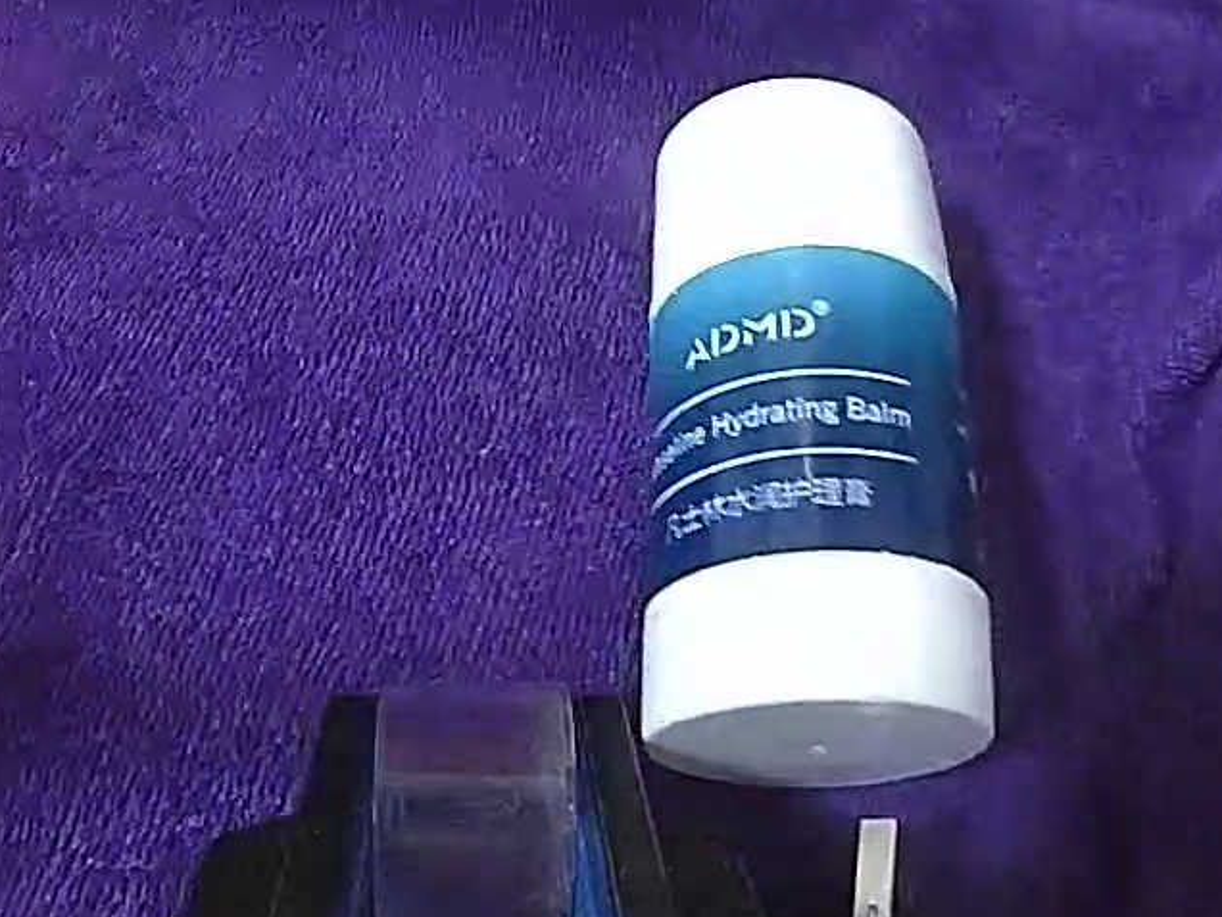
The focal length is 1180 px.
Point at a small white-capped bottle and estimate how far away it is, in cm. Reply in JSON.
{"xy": [817, 629], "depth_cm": 9.9}
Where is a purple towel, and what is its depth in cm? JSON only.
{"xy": [177, 264], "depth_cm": 16.1}
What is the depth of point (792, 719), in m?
0.102
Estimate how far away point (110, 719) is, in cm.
13.0
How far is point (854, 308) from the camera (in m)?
0.116
